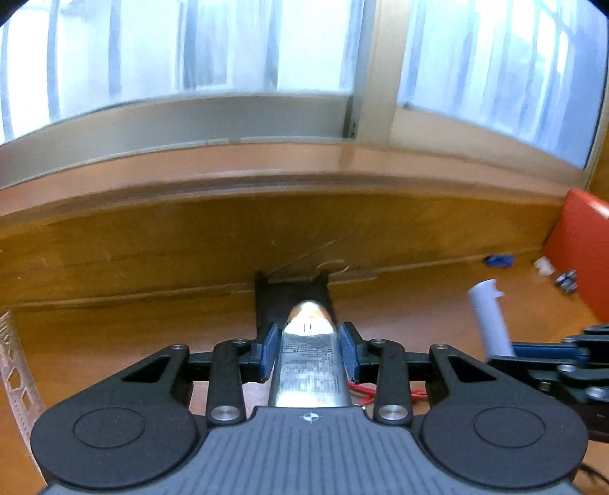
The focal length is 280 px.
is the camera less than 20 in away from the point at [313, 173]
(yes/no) yes
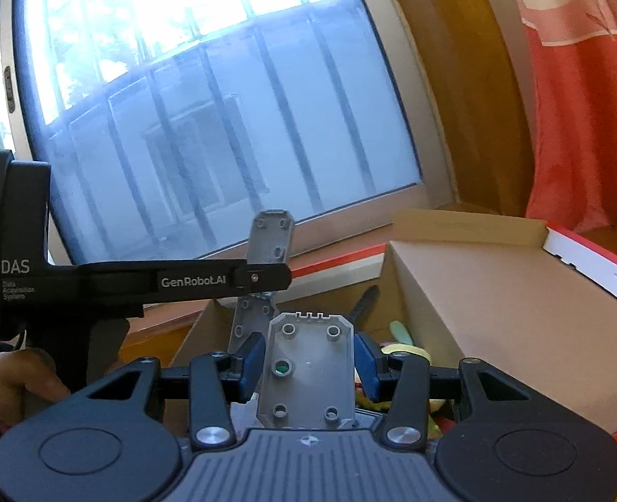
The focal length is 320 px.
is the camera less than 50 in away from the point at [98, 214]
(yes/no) yes
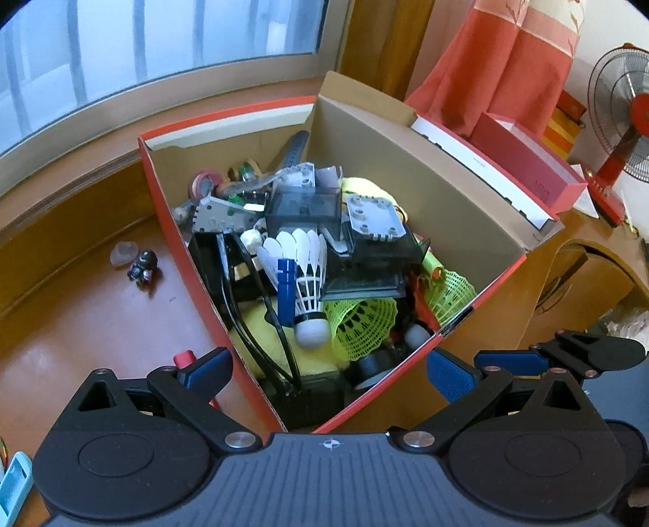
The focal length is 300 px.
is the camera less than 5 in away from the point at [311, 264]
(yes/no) no
